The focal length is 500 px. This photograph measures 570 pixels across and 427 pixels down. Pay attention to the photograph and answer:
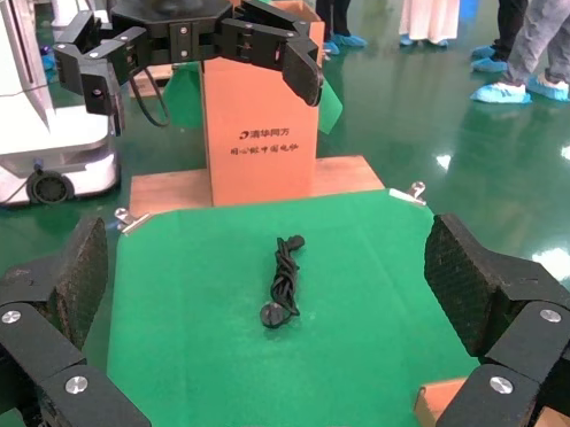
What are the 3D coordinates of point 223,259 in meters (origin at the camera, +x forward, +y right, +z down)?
(0.852, -0.106, 0.079)

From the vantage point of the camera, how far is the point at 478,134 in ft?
8.099

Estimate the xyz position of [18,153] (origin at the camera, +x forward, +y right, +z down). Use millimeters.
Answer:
(1771, -989, -224)

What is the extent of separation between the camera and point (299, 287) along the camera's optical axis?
800 mm

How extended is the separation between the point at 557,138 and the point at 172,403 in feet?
7.806

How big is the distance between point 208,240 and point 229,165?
80.2cm

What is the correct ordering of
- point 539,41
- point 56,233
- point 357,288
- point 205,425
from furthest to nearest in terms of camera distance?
point 539,41 > point 56,233 > point 357,288 > point 205,425

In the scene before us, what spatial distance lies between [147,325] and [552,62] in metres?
2.751

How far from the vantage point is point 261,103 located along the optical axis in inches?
61.42

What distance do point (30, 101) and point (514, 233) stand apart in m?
1.812

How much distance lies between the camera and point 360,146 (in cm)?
236.8

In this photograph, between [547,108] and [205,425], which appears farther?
[547,108]

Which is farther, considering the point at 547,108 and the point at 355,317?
the point at 547,108

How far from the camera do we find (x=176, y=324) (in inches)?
28.81

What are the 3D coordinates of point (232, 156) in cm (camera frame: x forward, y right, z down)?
(164.6, -17.6, -18.8)

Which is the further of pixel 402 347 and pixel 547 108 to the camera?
pixel 547 108

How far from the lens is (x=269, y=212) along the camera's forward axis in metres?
0.971

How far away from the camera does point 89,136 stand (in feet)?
6.057

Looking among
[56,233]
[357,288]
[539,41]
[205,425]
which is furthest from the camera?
[539,41]

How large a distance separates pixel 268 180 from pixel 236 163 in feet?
0.446

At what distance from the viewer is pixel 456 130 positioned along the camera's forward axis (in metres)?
2.512

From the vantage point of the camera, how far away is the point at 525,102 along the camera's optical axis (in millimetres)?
2789

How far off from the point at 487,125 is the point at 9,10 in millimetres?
2150
